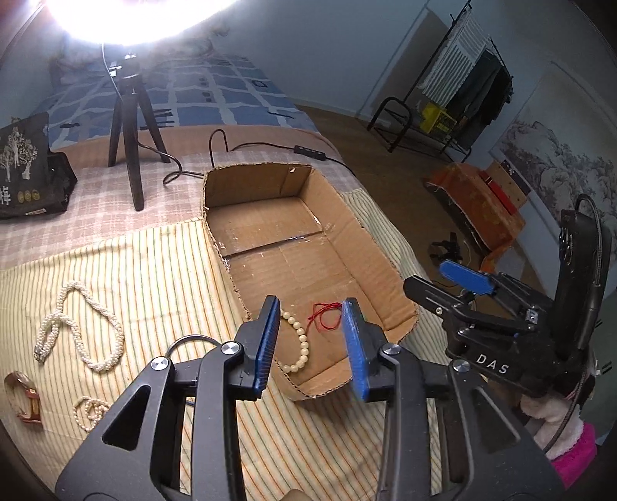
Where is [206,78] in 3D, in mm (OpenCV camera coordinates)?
(-371, -593, 644)

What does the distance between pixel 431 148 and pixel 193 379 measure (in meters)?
2.965

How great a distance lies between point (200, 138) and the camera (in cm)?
38.7

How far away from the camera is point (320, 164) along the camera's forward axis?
0.469 meters

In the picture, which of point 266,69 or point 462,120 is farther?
point 462,120

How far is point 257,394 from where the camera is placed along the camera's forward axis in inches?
2.37

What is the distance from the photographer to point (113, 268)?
0.194 meters

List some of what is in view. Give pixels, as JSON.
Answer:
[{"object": "pearls", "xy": [83, 328]}]

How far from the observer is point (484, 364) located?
9.1 cm

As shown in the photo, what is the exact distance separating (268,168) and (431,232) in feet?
3.703

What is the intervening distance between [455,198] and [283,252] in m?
1.510

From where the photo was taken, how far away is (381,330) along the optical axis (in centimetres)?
9.0

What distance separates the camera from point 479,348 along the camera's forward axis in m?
0.095

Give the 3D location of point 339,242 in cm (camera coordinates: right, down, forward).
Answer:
(4.1, -0.2, 32.5)

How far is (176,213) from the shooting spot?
27.3cm

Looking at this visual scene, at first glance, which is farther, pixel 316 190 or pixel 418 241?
pixel 418 241

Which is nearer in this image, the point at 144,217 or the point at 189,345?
the point at 189,345

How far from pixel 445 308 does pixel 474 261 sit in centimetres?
144.5
